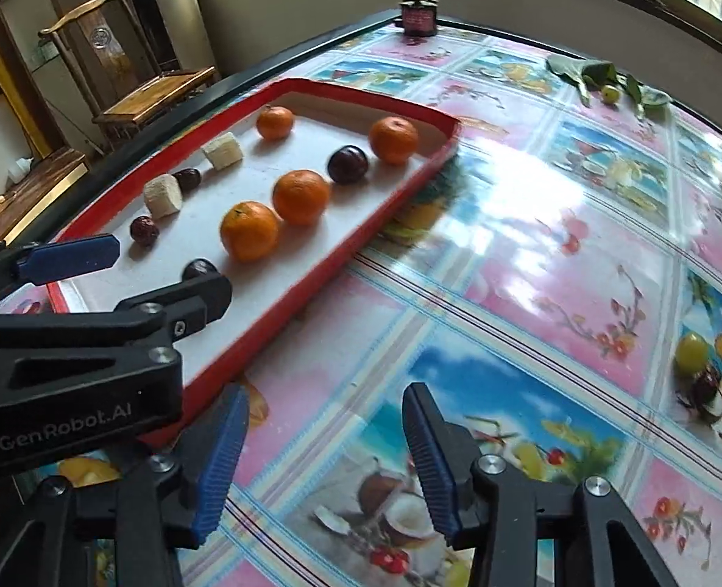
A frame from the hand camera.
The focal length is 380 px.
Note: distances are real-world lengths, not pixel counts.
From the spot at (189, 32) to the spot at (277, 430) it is 199 cm.
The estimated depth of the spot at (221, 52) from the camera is 168 cm.
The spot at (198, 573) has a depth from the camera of 12 cm.
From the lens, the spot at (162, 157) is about 28 cm away.
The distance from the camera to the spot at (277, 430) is 17 cm.
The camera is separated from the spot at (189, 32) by 139 cm.
